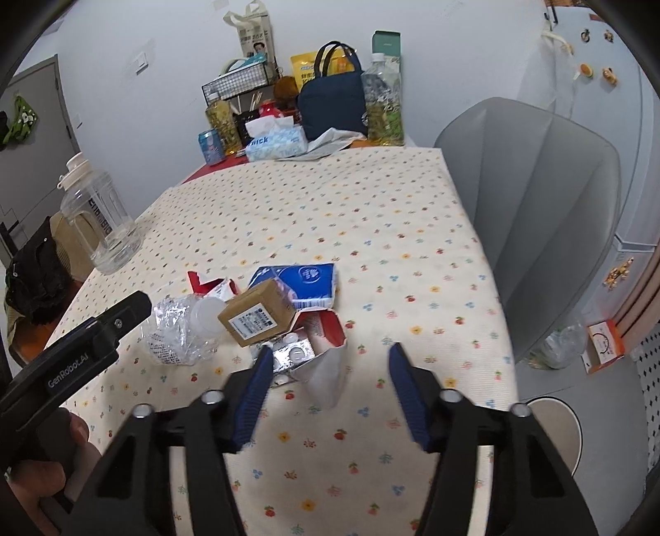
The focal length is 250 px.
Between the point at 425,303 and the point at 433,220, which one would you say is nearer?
the point at 425,303

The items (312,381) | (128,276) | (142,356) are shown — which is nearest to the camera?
(312,381)

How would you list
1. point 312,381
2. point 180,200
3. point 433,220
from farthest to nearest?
point 180,200 → point 433,220 → point 312,381

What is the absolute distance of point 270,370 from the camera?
0.105 meters

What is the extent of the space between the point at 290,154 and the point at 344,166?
0.159m

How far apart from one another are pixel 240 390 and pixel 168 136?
4.272 feet

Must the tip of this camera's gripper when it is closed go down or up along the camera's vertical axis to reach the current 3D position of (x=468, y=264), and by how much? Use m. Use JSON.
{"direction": "up", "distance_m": 0.054}

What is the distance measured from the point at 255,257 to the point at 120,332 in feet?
0.620

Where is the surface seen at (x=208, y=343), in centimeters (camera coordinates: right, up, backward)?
(-10.7, -5.4, -20.3)

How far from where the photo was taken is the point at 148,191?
3.581 ft

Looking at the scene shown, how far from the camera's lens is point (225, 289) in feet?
0.776

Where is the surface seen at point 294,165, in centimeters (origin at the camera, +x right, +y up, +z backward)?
(-7.4, 24.4, -48.5)

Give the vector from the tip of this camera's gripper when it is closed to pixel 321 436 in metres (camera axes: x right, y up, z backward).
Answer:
(-0.007, -0.063, -0.014)

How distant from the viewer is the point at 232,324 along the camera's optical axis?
0.564ft

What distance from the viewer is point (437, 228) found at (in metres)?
0.274

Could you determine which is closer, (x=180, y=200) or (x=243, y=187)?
(x=243, y=187)

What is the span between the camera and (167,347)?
7.27 inches

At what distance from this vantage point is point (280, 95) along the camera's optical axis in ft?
2.331

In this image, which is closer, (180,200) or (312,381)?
(312,381)

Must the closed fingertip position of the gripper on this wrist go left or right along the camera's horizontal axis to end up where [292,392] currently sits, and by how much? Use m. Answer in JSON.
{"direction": "left", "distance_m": 0.028}

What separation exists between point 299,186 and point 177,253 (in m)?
0.227

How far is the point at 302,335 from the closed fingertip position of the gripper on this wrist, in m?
0.046

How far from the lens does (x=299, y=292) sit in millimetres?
200

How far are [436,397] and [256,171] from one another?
0.546 m

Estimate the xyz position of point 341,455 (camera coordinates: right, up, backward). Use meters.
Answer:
(0.007, -0.108, -0.132)

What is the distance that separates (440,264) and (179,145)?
1231 mm

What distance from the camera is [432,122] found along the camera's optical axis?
0.779m
